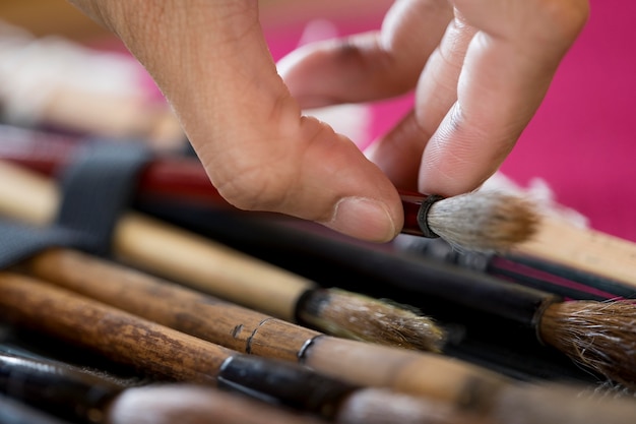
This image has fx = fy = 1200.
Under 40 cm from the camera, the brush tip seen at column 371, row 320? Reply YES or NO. YES
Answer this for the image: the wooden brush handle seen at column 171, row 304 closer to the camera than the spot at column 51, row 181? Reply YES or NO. YES
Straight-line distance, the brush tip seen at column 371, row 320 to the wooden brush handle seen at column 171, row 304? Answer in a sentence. The Euclidean distance from the brush tip seen at column 371, row 320 to the wooden brush handle seen at column 171, row 304 measures 5.5 cm.
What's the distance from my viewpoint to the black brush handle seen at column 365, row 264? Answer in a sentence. The black brush handle seen at column 365, row 264 appears at a camera distance of 34.0 cm.
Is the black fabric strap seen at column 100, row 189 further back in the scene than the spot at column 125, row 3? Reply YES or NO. YES
